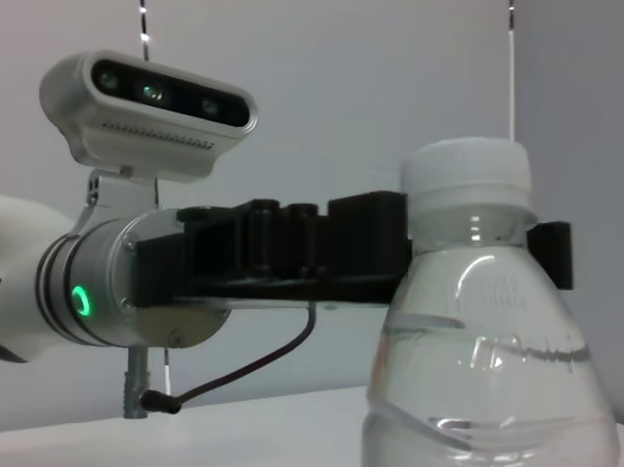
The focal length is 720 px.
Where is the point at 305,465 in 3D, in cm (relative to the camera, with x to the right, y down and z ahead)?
(-0.5, 19.0, 58.5)

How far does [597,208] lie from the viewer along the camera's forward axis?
0.698m

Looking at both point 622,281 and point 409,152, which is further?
point 409,152

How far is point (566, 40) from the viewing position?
0.726m

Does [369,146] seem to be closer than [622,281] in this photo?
No

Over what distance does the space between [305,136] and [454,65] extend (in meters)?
0.186

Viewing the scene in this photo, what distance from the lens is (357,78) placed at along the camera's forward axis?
770 millimetres

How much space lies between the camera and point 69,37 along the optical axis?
69.5cm

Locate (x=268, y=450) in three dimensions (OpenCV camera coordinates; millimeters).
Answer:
(-37, 188, 618)

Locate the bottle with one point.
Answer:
(492, 371)

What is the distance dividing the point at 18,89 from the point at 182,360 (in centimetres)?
31.1

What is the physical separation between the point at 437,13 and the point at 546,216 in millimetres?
247

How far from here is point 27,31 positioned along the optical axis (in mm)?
686

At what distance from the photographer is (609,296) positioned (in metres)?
0.689

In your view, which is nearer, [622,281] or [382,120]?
[622,281]

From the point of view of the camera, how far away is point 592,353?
2.355ft

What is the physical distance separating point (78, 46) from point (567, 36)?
47.6cm

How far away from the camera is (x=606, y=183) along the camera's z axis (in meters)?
0.683
